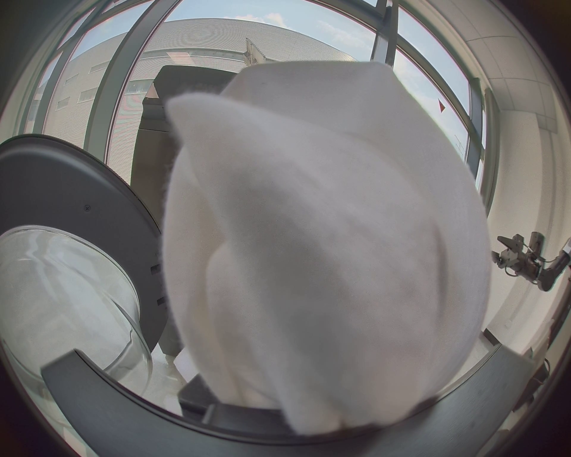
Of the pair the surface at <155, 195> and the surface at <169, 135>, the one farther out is the surface at <155, 195>.
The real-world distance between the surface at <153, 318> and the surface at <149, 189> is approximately 9.8 inches.
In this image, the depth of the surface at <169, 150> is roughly 8.0 inches.
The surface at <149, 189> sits 8.5 inches from the camera.
